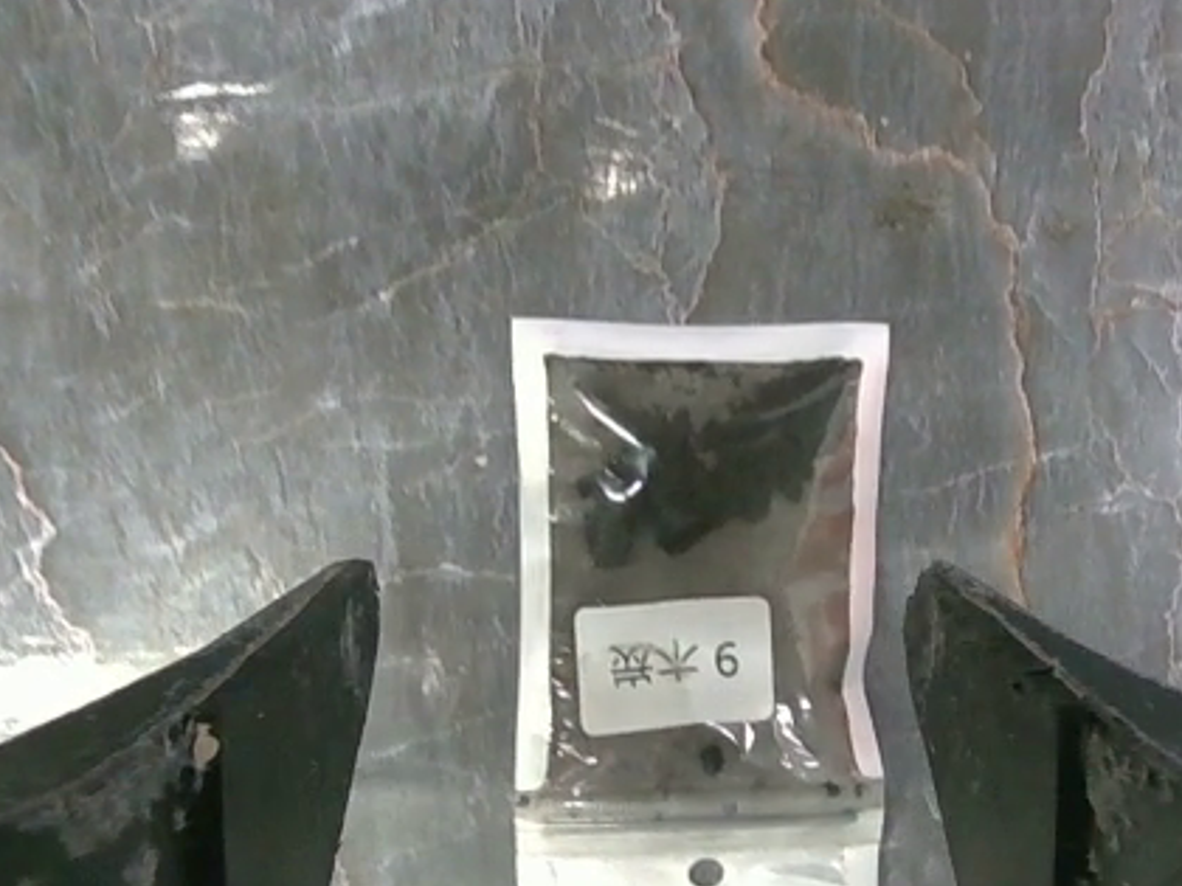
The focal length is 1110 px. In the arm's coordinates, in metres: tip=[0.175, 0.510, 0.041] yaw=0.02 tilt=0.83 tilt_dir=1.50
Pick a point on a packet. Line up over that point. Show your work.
Packet: at (699, 769)
Where the gripper would land: (623, 558)
Offset right in the picture ≈ 0.012 m
Offset up in the picture ≈ -0.035 m
Picture right, in the arm's axes = (cos(yaw), sin(yaw)) = (cos(0.02), sin(0.02)) = (1.000, 0.020)
Picture up, in the arm's axes = (-sin(yaw), cos(yaw)) = (-0.020, 1.000)
Move = offset right × picture right + offset up × picture up = 0.012 × (1.000, 0.020) + (-0.035) × (-0.020, 1.000) = (0.013, -0.035) m
Goal = tip + move = (0.175, 0.510) + (0.013, -0.035) = (0.188, 0.475) m
Length of the move = √(0.013² + (-0.035)²) = 0.037 m
Lined up before moving (within 0.02 m)? 0.037 ≥ 0.02, so no
